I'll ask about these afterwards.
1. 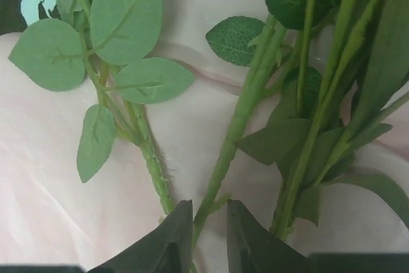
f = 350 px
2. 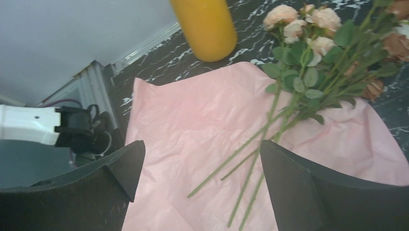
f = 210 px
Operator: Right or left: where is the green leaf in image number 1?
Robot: left
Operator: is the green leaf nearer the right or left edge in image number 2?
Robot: right
